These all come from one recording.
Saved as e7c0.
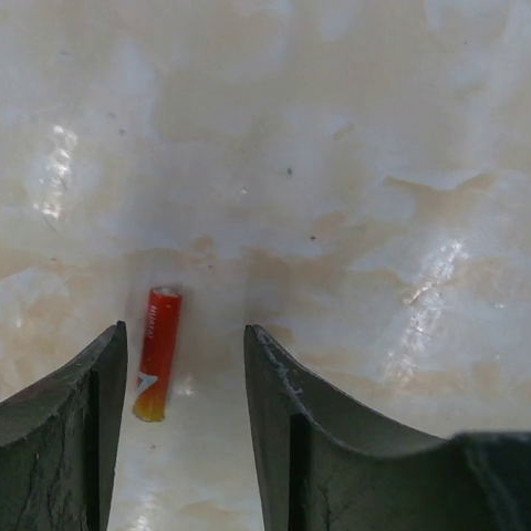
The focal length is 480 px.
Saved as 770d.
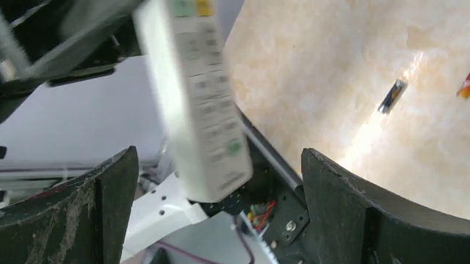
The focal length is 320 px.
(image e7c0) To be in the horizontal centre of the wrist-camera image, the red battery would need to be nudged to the right.
